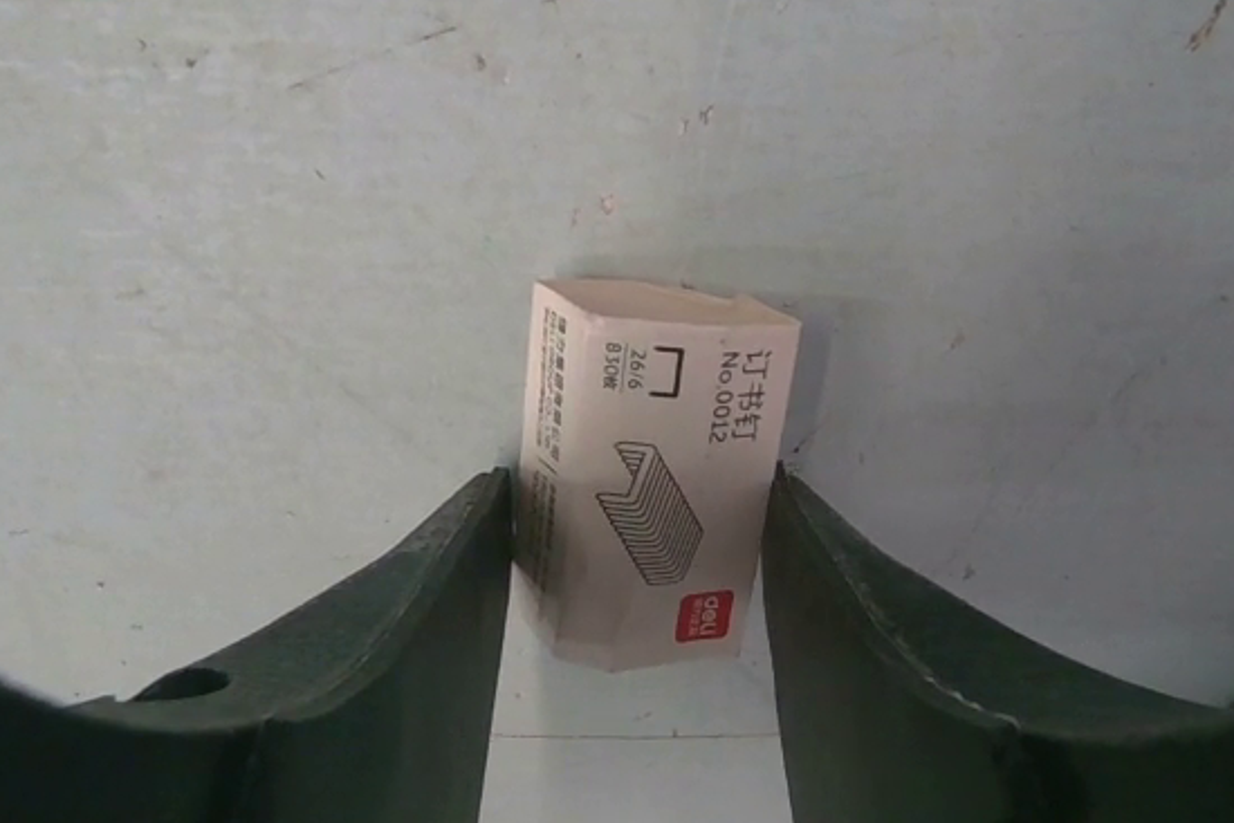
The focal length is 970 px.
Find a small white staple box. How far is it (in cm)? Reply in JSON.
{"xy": [660, 368], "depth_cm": 12.6}
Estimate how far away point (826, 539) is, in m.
0.109
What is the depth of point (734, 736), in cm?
17.3
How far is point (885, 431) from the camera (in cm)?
15.1
